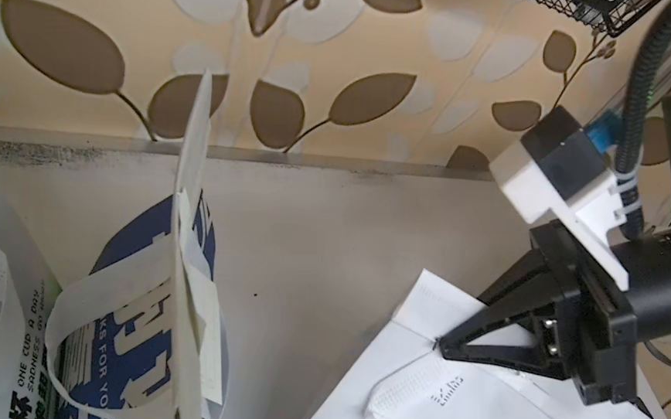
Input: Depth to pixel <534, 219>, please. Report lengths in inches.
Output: Somewhere near 9.4 in.
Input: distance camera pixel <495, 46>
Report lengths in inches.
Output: That's 26.6 in.
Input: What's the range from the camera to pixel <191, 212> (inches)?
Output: Roughly 10.7 in from the viewpoint.
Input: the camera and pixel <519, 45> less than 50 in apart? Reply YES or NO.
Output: YES
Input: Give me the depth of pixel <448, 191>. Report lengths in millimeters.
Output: About 771 mm.
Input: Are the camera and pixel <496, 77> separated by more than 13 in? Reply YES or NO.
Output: YES
